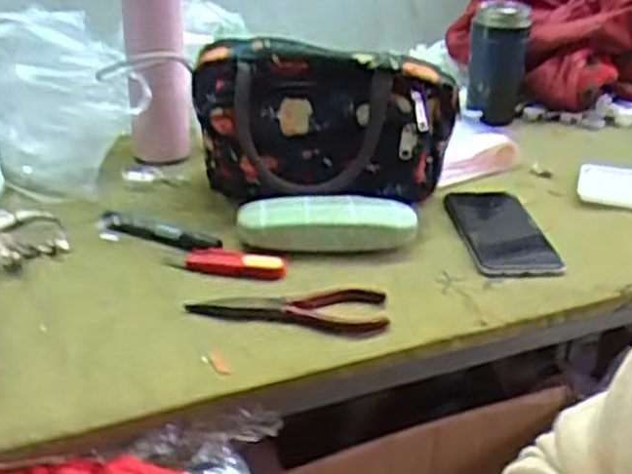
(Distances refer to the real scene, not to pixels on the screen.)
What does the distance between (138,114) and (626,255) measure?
0.525 metres

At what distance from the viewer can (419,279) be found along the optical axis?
26.01 inches

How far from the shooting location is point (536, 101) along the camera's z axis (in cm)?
108.1

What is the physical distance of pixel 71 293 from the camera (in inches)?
24.78

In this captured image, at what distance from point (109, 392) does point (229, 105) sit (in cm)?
32.0

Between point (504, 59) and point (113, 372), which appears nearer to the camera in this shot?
point (113, 372)

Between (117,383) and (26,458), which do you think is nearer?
(26,458)

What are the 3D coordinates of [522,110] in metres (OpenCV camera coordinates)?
(0.282, -0.173, 1.072)

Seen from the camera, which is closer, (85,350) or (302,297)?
(85,350)

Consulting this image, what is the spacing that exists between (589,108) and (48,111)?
70.4cm

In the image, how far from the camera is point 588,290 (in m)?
0.659

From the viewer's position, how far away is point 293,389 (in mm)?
552

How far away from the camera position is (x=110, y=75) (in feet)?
2.570

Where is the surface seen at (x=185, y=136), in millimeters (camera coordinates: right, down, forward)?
(-161, -125, 960)

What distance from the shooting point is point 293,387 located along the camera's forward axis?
1.803 feet

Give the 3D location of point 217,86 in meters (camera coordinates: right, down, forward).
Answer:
(-0.093, -0.143, 0.740)

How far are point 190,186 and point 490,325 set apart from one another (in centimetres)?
37.8

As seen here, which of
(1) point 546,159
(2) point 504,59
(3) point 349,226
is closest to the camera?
(3) point 349,226

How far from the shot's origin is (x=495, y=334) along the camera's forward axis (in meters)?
0.608

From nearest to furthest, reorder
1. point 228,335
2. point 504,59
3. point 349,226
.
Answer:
point 228,335 → point 349,226 → point 504,59

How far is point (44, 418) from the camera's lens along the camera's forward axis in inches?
19.29

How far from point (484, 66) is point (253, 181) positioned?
0.421 metres

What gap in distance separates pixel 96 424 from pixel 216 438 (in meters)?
0.085
